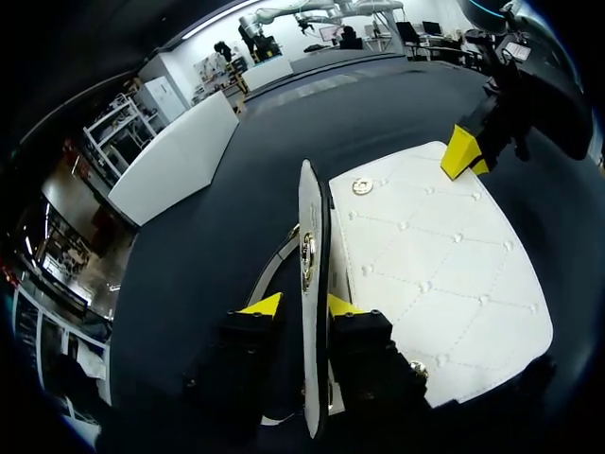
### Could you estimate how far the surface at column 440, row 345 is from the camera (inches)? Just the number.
3.5

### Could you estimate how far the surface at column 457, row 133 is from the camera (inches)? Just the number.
4.4

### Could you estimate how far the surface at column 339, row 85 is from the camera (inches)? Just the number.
21.3

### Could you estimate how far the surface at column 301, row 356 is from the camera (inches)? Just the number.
5.4

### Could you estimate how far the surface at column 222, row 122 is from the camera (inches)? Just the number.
19.9

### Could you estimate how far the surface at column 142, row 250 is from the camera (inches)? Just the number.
14.3

